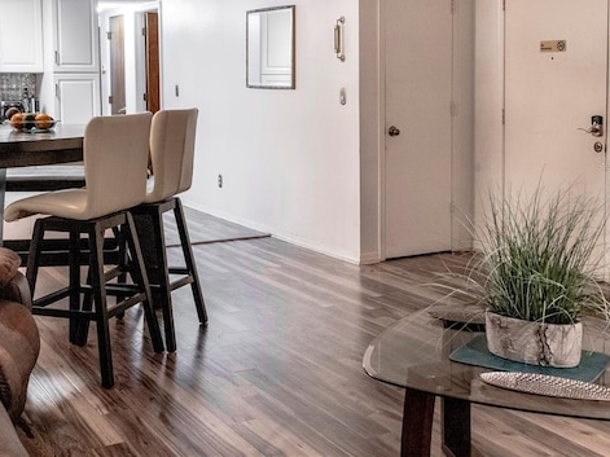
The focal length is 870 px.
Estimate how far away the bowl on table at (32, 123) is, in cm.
457.4
